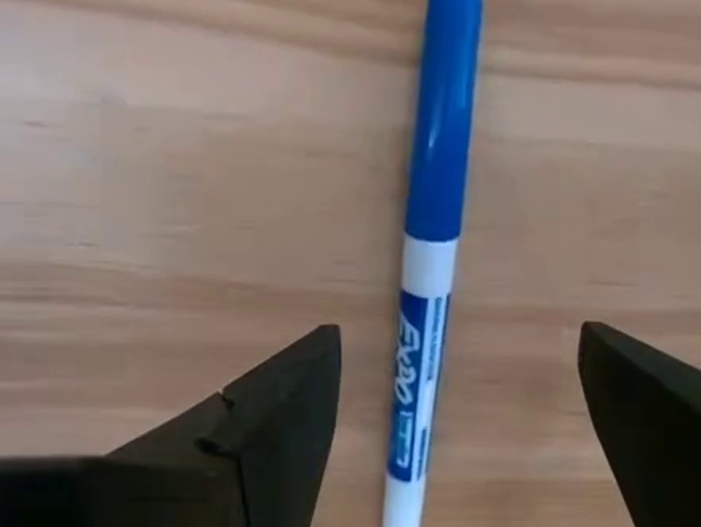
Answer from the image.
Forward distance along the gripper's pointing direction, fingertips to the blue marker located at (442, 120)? Estimated 0.01 m.
